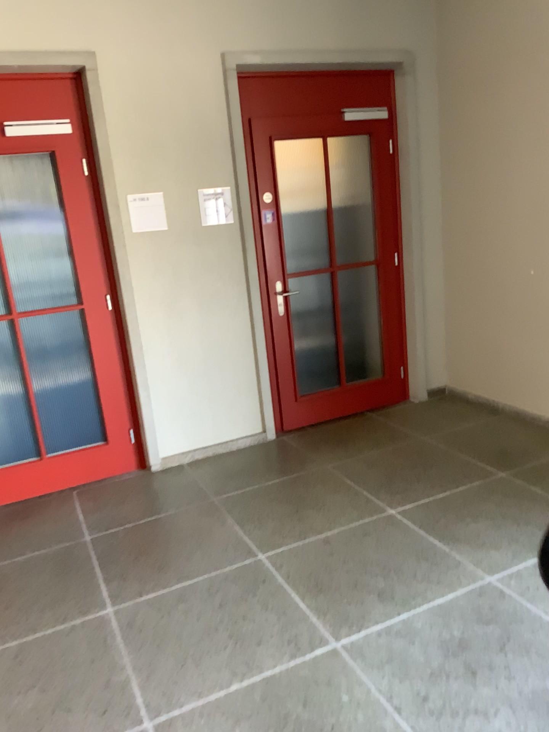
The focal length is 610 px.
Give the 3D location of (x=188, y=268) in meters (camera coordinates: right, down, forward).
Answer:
(-0.53, -0.56, 3.79)

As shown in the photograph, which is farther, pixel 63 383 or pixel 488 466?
pixel 63 383

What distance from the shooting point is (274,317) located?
4.13 m

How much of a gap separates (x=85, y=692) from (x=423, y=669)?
45.0 inches

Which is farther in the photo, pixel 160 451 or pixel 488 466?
pixel 160 451

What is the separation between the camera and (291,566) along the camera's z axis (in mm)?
2674

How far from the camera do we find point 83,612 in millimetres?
2514

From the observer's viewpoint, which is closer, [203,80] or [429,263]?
[203,80]

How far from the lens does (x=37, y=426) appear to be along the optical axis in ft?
11.9

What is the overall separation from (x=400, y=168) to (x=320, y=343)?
54.6 inches

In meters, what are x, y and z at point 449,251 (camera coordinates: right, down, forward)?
(1.31, -0.79, 4.52)

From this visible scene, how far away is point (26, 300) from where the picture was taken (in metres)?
3.48

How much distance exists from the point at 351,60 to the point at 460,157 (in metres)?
0.98

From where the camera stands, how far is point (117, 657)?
222 centimetres

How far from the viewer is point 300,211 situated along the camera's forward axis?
4.17 metres

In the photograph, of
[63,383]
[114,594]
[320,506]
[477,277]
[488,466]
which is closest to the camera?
[114,594]

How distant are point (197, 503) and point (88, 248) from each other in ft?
5.29

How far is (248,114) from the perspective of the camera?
3865 mm

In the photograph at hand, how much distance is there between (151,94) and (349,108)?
136 centimetres

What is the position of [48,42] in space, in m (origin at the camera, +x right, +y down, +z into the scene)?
(-1.20, -1.69, 3.25)

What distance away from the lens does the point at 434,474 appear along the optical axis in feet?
11.2

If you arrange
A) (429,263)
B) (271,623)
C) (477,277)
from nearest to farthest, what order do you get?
(271,623) → (477,277) → (429,263)

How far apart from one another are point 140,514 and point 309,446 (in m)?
1.24
